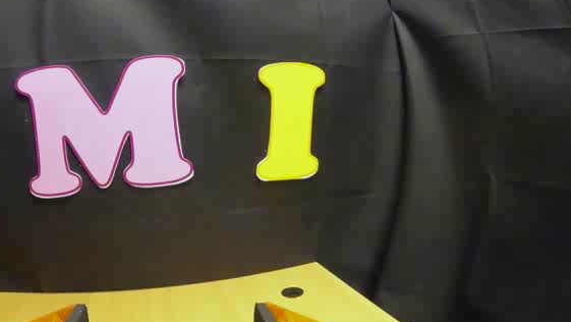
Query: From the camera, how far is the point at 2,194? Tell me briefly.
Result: Estimated at 50.7 centimeters.
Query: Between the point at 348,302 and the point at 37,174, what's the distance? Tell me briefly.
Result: Somewhere around 76.0 centimeters.
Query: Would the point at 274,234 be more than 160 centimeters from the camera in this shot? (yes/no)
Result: No.
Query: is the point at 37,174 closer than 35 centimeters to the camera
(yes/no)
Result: No.
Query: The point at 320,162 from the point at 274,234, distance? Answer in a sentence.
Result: That's roughly 23.7 centimeters.
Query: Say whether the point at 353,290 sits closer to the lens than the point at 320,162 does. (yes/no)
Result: Yes.
